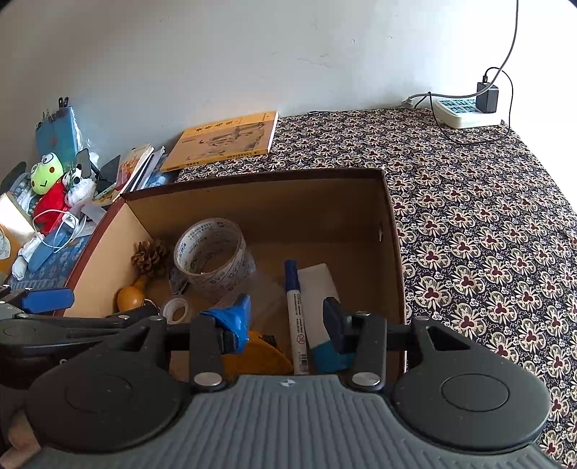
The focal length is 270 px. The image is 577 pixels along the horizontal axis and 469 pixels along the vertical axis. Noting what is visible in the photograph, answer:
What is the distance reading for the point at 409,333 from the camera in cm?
8.2

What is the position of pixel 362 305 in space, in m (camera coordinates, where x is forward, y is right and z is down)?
(0.262, 0.075, 0.070)

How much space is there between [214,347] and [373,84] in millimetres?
631

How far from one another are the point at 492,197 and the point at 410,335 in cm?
37.6

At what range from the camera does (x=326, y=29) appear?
441mm

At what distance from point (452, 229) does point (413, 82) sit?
41.0 centimetres

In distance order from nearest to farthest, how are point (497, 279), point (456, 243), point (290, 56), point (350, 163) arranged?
point (497, 279) → point (456, 243) → point (350, 163) → point (290, 56)

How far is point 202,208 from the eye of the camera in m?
0.301

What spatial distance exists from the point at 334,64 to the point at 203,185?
0.439 metres

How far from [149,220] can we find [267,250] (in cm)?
16.6

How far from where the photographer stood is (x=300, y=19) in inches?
16.85

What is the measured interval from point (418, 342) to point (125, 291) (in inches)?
12.80

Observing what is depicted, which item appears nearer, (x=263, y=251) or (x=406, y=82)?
(x=263, y=251)

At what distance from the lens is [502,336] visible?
0.663 feet

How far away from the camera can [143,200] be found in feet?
0.987

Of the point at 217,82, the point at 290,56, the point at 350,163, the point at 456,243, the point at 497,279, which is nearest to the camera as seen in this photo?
the point at 497,279

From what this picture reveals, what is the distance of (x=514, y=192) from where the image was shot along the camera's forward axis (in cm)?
32.0

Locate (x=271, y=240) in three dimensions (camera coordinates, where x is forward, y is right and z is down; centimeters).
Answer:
(32.8, -2.2, 0.5)

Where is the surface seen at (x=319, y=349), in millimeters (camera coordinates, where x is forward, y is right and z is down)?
(226, 27, 102)

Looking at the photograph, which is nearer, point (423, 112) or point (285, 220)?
point (285, 220)

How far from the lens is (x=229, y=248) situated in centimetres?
33.7

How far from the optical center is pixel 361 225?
0.293m

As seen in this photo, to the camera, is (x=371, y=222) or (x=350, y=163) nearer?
(x=371, y=222)
